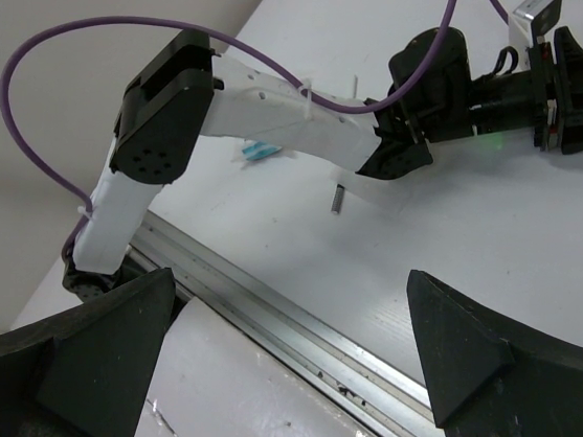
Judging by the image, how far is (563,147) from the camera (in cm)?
39.7

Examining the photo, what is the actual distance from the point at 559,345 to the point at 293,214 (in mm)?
498

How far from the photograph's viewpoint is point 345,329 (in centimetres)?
45.7

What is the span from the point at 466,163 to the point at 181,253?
1.453 feet

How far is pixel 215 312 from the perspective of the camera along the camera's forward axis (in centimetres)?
56.4

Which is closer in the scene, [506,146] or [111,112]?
[506,146]

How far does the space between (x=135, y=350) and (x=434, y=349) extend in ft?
0.283

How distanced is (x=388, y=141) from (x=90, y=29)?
62.5cm

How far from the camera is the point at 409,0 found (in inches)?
25.76

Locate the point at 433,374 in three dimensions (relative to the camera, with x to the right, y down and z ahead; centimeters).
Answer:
(4.2, 4.6, 11.8)

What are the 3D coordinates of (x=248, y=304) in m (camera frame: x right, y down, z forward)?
(-0.057, 0.115, 0.548)

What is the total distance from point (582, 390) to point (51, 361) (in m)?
0.090

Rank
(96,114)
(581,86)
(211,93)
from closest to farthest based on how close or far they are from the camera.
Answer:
1. (211,93)
2. (581,86)
3. (96,114)

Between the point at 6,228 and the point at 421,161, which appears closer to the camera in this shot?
the point at 421,161

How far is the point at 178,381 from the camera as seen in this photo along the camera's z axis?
0.537 meters

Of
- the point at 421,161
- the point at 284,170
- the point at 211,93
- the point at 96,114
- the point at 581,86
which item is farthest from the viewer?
the point at 96,114

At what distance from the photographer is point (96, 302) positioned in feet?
0.357

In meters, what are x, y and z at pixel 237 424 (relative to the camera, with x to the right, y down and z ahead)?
(-0.062, 0.237, 0.465)

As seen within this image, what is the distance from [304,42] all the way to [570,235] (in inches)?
21.97

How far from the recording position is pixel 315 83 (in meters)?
0.681

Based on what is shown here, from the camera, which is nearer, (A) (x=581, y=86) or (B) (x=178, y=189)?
(A) (x=581, y=86)

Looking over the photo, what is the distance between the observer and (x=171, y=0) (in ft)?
2.734

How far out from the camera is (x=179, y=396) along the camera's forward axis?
0.527m
